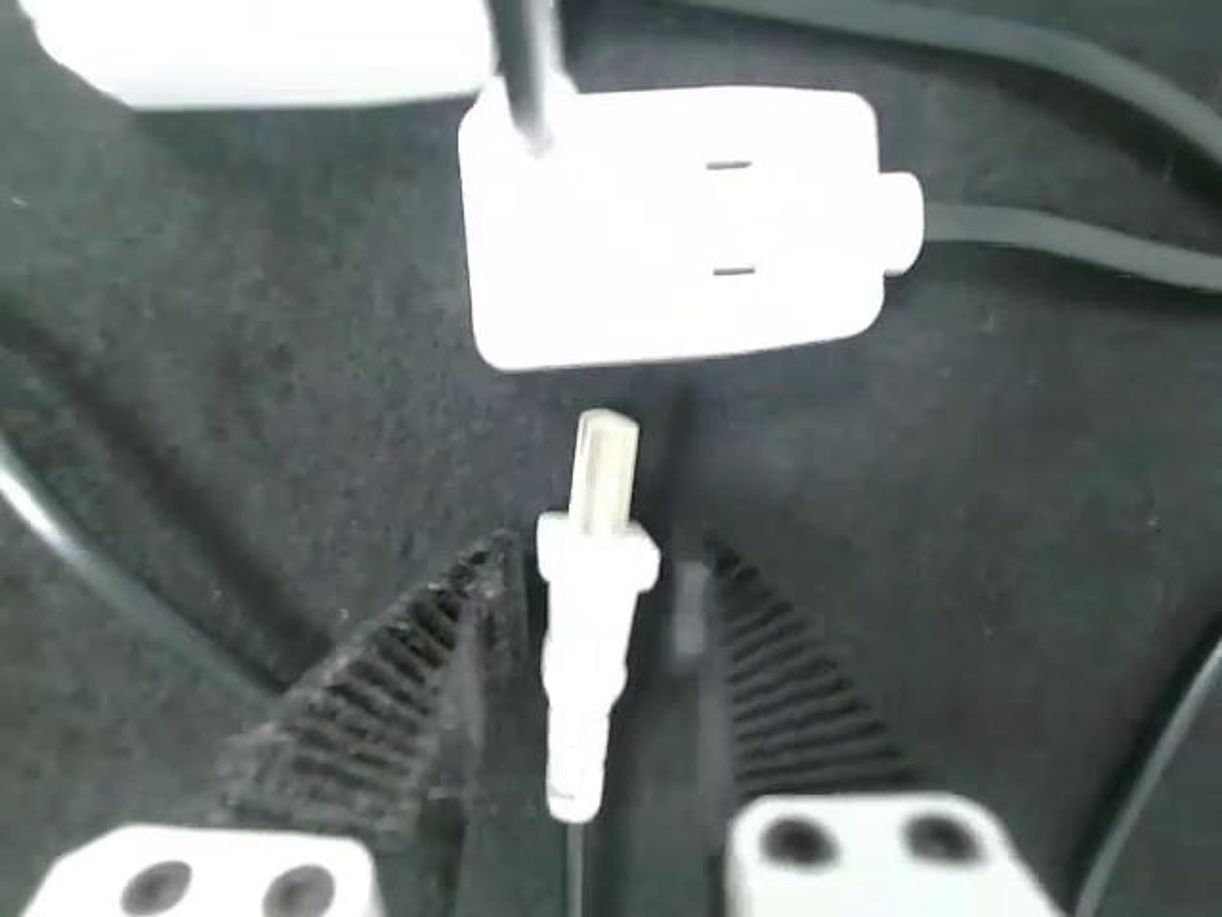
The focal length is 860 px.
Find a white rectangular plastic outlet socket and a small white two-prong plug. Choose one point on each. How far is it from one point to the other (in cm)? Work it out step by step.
White rectangular plastic outlet socket: at (650, 230), depth: about 10.4 cm
Small white two-prong plug: at (589, 623), depth: about 11.1 cm
Offset in the image plane: about 4.9 cm
Depth offset = 11.1 - 10.4 = 0.7 cm
Total distance = sqrt(offset in the image plane^2 + depth offset^2) = sqrt(4.9^2 + 0.7^2) = 4.9 cm
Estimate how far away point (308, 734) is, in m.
0.09
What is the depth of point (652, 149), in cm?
10.3
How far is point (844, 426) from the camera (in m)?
0.13
